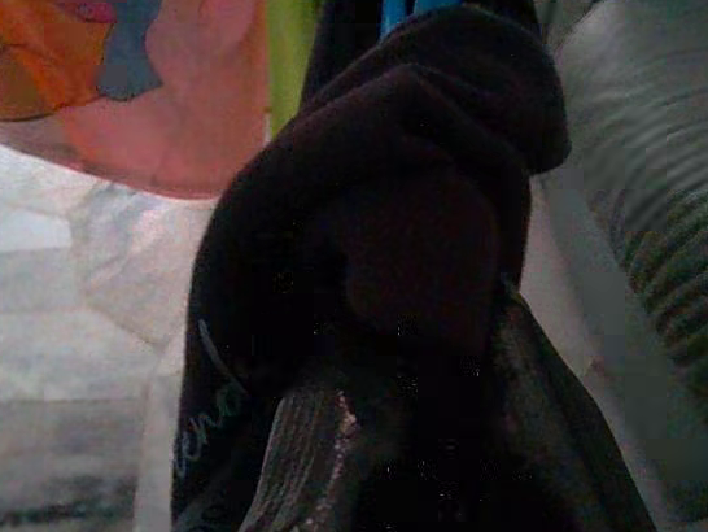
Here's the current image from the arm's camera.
**Question:** the camera and the black fabric near <389, 278> more than 26 mm apart?
**Answer:** Yes.

**Question:** I'm trying to figure out if the point at <62, 461> or the point at <674, 118> is closer to the camera. Which?
**Answer:** point at <674, 118>

**Question:** How far is the point at <187, 75> from me, looking through this camera, in mm? Leave out the unit.
**Answer:** 555

